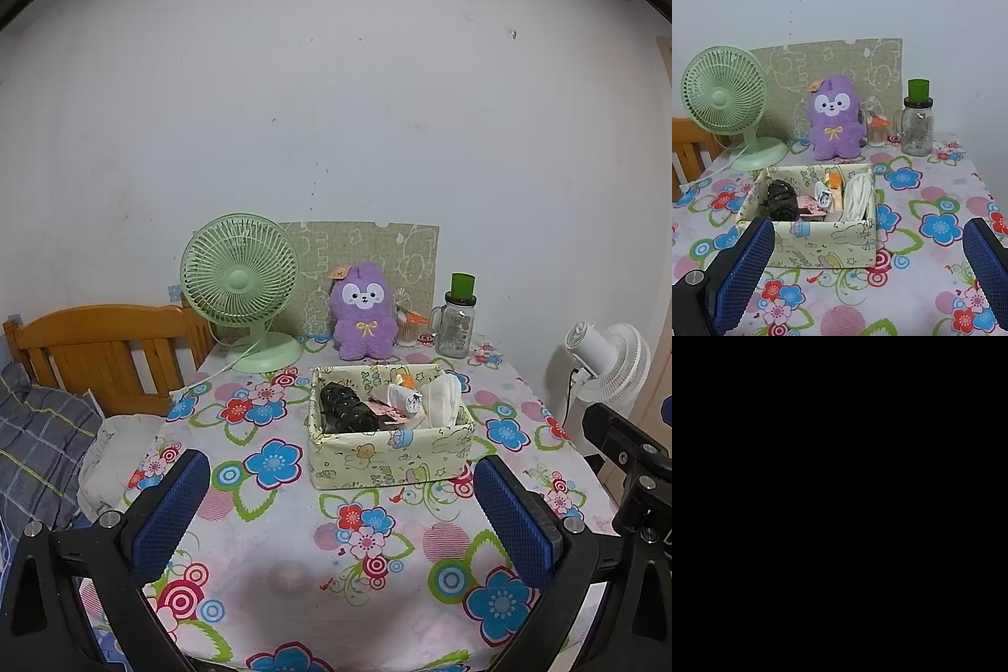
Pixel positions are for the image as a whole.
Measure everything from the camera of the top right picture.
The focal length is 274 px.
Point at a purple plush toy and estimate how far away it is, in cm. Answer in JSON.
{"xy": [835, 119], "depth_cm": 67.3}
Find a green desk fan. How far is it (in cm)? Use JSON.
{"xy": [726, 105], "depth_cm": 54.0}
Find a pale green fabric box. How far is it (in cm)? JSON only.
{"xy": [826, 245], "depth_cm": 35.3}
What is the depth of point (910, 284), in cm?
35.2
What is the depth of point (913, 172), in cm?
62.0
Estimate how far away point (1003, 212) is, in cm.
94.8
